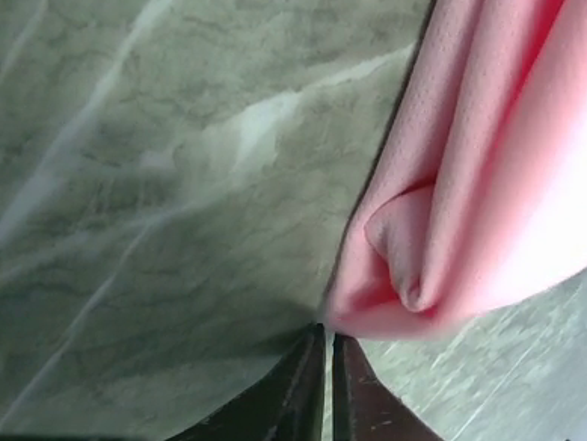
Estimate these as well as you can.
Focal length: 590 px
**Estimate the distance from the camera to the spot at (586,387). Measure in millimeters. A rough figure will do.**
approximately 538 mm

**Find the distance between the spot at (418,177) and the camera. Measure in millimeters. A rough figure will do.**
approximately 130 mm

**Now find how far the spot at (418,177) is from the spot at (533,416). Measure in millimeters. A rough figure will do.**
approximately 378 mm

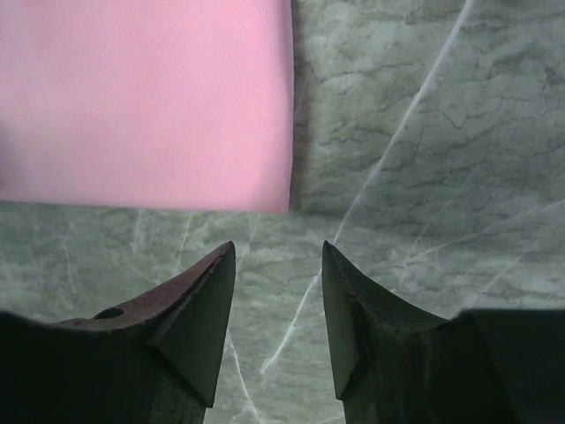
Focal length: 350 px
**Estimate the distance from the camera to the spot at (70,300). Measure in millimeters. A rough figure will do.**
approximately 256 mm

**Find the distance between the spot at (99,68) and the camera. Measure in millimeters. A rough figure will do.**
approximately 153 mm

**Now find how far the spot at (485,79) is from the spot at (485,210). Measure in millimeters. A rough figure will do.**
approximately 54 mm

